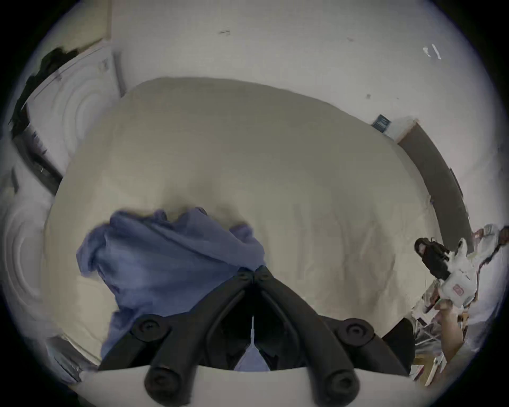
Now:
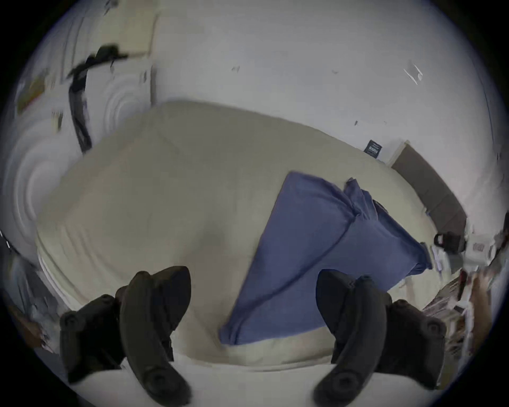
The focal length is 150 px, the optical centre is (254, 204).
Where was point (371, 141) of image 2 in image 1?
[380, 116]
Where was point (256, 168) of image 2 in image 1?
[276, 189]
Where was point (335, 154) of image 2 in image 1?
[351, 139]
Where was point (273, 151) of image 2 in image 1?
[290, 151]
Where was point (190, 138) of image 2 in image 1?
[178, 147]
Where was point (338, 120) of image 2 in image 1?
[348, 93]
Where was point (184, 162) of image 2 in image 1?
[179, 196]
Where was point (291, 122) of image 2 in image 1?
[296, 95]
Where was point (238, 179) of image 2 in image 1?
[258, 215]
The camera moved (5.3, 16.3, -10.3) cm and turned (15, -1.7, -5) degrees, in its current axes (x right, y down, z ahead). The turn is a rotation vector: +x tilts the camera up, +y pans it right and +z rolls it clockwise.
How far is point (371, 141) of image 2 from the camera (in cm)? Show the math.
Match in image 1: (380, 116)
Lens distortion: too large to triangulate
Depth: about 98.8 cm
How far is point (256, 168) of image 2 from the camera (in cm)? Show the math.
Match in image 1: (276, 189)
Lens distortion: small
With the camera's turn undone = (276, 189) rotated by (-15, 1.7, 5) degrees = (280, 231)
Shift in y = 231 - 168 = 63 px
Pixels from centre = 231 - 204 = 27 px
Depth = (focal length * move down - pixels from centre * move ahead) / shift = (150 * 16.3 - 27 * (-10.3)) / 63 = (2445 - (-278.1)) / 63 = 2723.1 / 63 = 43.2 cm
